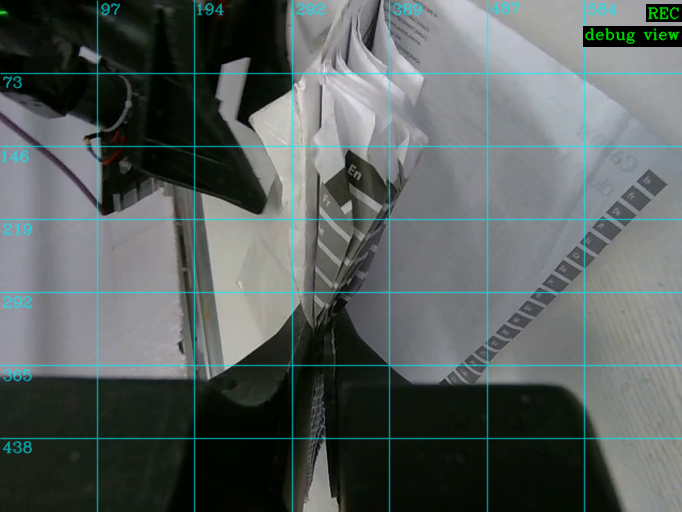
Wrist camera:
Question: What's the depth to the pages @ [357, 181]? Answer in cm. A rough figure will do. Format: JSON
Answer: {"result_cm": 11}

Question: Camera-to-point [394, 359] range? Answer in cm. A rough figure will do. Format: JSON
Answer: {"result_cm": 27}

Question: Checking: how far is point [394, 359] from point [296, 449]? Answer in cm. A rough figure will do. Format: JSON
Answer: {"result_cm": 21}

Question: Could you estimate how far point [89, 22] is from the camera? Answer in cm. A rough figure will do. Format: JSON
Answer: {"result_cm": 25}

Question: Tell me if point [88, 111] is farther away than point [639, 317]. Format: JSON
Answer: {"result": true}

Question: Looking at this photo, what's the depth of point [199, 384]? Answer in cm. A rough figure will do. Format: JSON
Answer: {"result_cm": 3}

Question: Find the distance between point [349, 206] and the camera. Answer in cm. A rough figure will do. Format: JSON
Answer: {"result_cm": 11}

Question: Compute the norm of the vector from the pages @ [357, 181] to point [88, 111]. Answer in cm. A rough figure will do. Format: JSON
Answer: {"result_cm": 45}

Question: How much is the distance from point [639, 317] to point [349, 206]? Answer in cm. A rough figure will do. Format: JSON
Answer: {"result_cm": 19}

